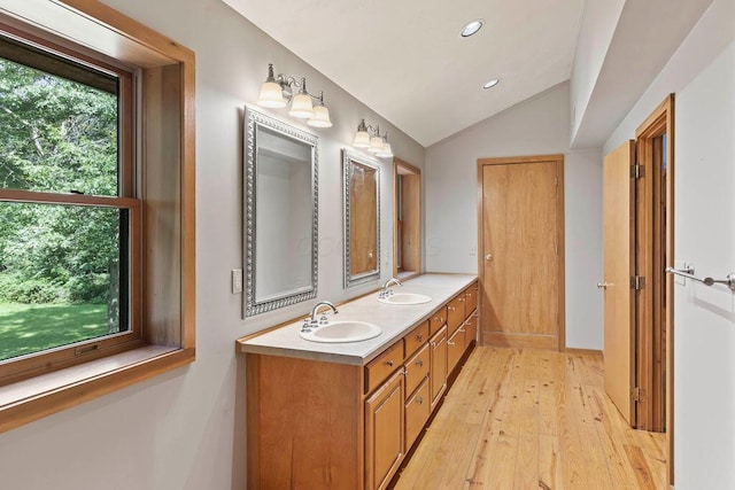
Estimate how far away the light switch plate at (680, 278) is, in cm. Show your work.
Opposite edges: (684, 261), (680, 285)
True size ≈ 10.8 cm
Size in pixels = √((684 − 680)² + (285 − 261)²) = 24 px
Focal length ≈ 460 px
Distance from the camera = focal length × true size / size in pixels = 460 × 10.8 / 24 = 207.0 cm
